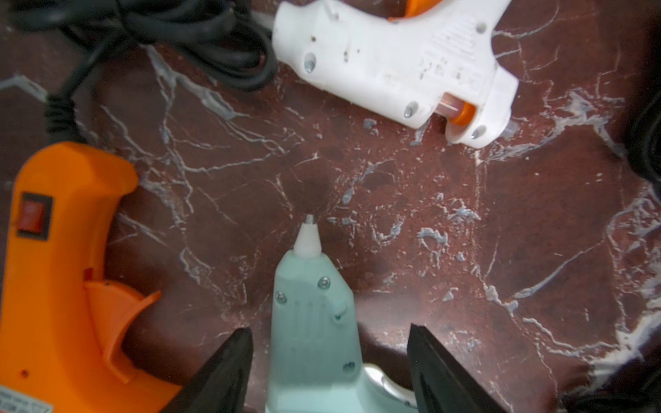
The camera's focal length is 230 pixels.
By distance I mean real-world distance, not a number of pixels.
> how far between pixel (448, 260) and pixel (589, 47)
approx 12.9 centimetres
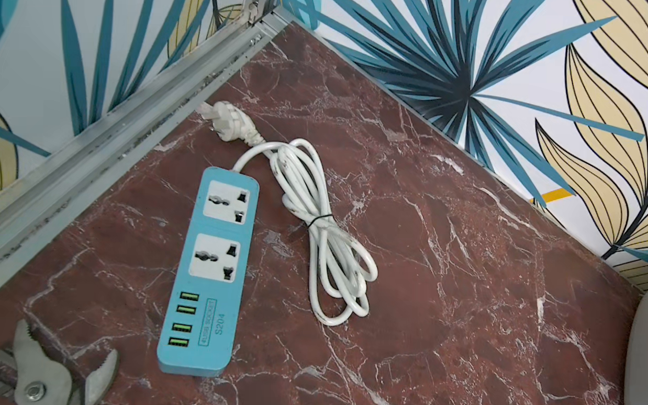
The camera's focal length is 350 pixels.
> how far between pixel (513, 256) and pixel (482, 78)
approx 23.1 centimetres
